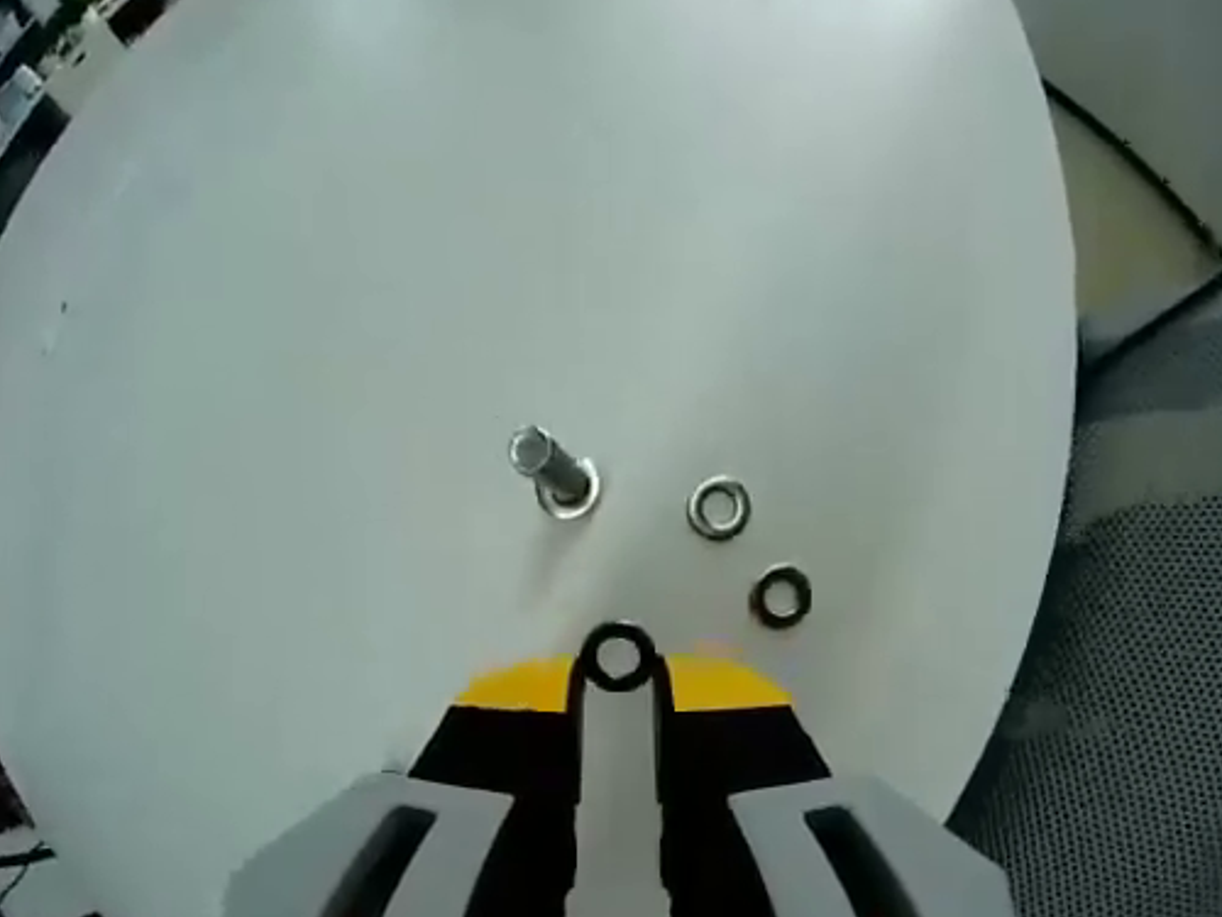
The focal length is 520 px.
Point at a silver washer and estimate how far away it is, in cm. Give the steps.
Pixel: (719, 529)
Edges: (687, 507), (749, 507)
Size in the image = 749 − 687 = 62 px
True size ≈ 1.9 cm
Depth = focal length × true size ÷ size in the image = 520 × 1.9 ÷ 62 = 15.9 cm
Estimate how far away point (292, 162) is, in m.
0.211
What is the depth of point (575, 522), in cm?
15.9
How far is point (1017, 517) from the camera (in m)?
0.146
